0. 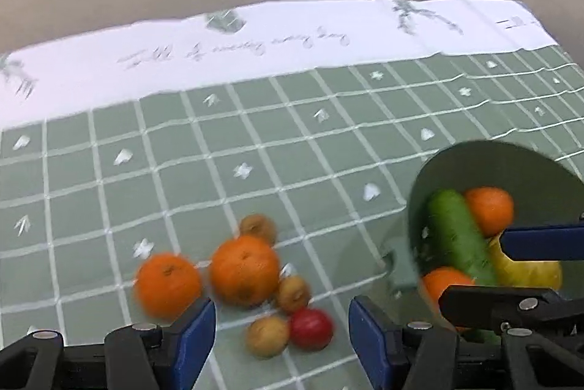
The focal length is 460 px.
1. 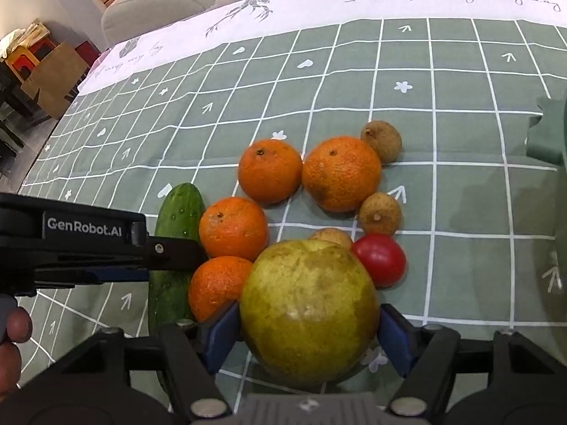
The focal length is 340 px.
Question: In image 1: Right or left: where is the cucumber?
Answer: left

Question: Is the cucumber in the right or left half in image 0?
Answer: right

